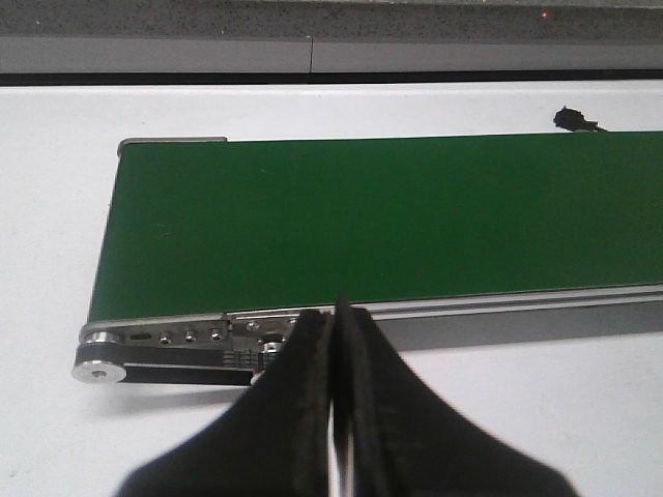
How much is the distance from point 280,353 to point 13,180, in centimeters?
43.3 cm.
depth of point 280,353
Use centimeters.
9.6 cm.
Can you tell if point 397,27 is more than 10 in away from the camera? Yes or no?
Yes.
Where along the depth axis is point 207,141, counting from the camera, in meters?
0.388 m.
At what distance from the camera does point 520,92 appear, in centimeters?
57.9 cm.
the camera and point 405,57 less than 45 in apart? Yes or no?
Yes.
